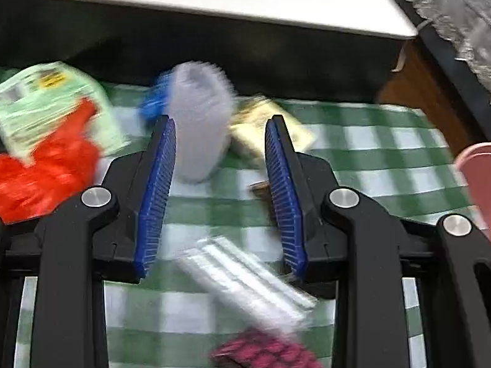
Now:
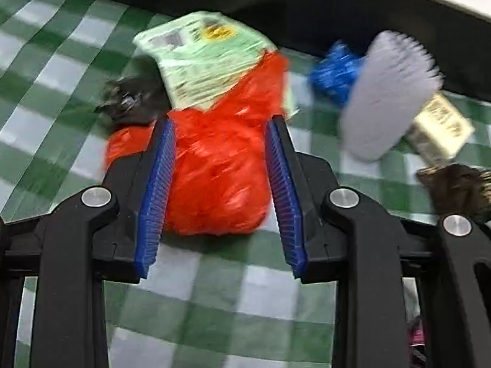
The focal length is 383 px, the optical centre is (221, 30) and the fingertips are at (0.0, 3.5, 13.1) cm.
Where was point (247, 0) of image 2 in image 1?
[83, 45]
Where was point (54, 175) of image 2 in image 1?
out of view
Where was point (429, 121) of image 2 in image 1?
[259, 136]
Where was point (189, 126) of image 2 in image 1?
out of view
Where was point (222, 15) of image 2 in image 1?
[61, 63]
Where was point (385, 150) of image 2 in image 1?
[211, 170]
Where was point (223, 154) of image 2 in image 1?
[24, 191]
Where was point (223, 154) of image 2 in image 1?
[24, 190]
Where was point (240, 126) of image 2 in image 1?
[51, 165]
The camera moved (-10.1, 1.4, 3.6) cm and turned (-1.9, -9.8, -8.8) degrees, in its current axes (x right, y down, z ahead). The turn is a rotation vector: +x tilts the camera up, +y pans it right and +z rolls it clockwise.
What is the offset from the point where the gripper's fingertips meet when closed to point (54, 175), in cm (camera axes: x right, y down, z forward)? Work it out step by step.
In image 1: out of view, so can't triangulate
Depth ≈ 21.2 cm
Right of the camera ≈ -10.5 cm
Down from the camera ≈ 9.1 cm
Offset = (right, down, depth) - fingertips = (-10.5, 9.1, 21.2) - (0.0, 3.5, 13.1) = (-10.5, 5.6, 8.1) cm
If I closed now, would that point be between the fingertips? no
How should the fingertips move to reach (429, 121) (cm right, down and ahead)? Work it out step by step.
In image 1: (259, 136)
Lens distortion: too large to triangulate
Depth ≈ 27.8 cm
Right of the camera ≈ 17.2 cm
Down from the camera ≈ 7.6 cm
Offset = (right, down, depth) - fingertips = (17.2, 7.6, 27.8) - (0.0, 3.5, 13.1) = (17.2, 4.1, 14.7) cm
If I closed now, would that point be between the fingertips? no
